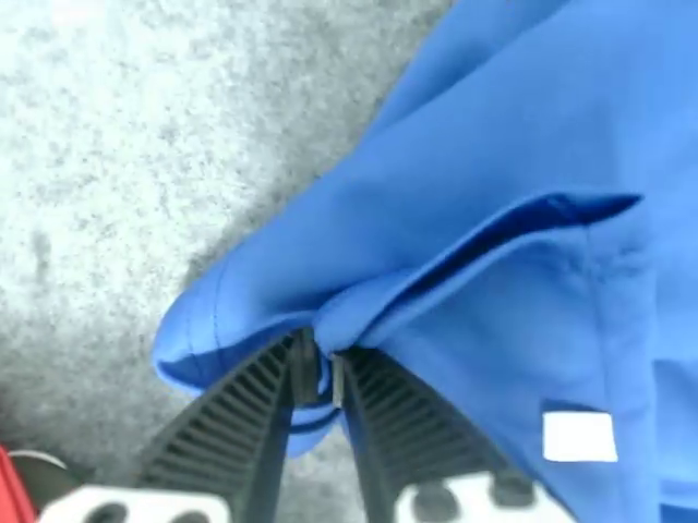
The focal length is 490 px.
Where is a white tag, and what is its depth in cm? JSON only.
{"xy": [578, 436], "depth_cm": 14.2}
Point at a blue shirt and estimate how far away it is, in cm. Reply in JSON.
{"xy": [491, 219], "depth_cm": 12.4}
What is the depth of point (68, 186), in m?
0.132
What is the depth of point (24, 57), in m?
0.123
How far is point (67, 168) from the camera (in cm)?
13.1
